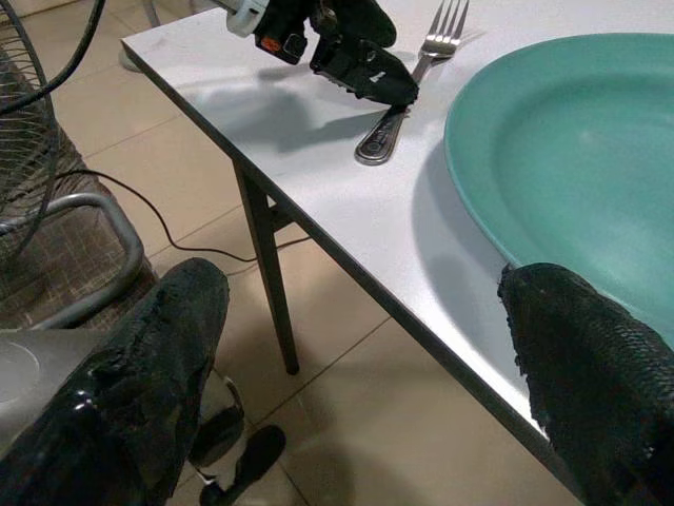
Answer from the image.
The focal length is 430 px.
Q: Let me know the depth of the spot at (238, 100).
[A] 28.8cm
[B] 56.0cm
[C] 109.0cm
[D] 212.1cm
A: A
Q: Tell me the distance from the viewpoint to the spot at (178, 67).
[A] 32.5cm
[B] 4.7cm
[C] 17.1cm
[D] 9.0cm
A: A
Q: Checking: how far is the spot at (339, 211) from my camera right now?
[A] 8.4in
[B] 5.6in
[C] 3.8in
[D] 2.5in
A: A
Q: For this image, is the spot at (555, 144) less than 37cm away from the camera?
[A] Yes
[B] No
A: A
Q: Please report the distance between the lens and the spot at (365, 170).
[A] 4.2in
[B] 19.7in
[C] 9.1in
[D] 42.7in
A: C
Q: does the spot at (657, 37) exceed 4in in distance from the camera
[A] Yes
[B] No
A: A
